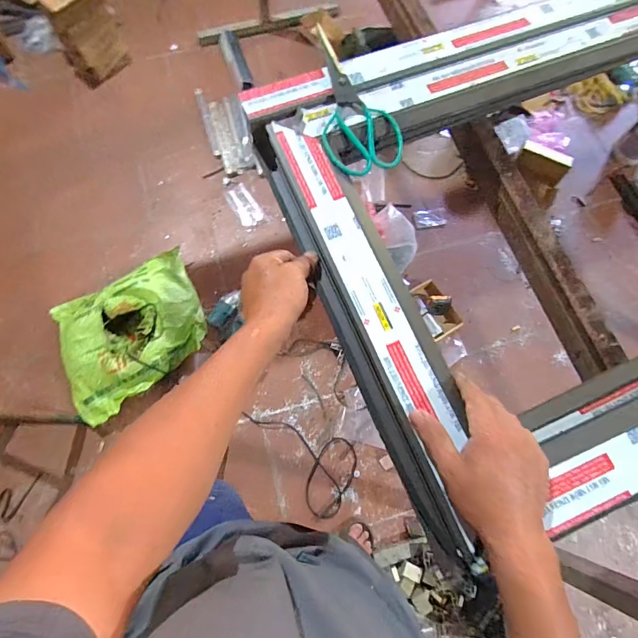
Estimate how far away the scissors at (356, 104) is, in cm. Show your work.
Opposite edges: (314, 31), (404, 144)
Real span across the line of sight ≈ 18.0 cm
Span in pixels = sqrt((404 - 314)^2 + (144 - 31)^2) = 144 px
Focal length ≈ 410 px
Distance = focal length * real span / span in pixels = 410 * 18.0 / 144 = 51.2 cm
